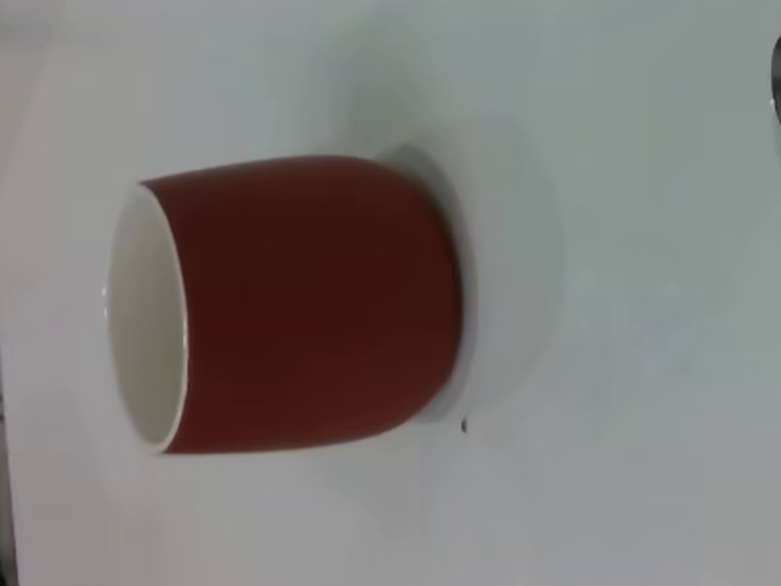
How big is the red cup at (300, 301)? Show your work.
True span ~ 11.3 cm
Opposite edges: (110, 325), (458, 282)
Span in pixels = sqrt((458 - 110)**2 + (325 - 282)**2) = 351 px
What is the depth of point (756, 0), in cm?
27.5
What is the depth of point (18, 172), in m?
0.840
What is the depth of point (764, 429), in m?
0.279
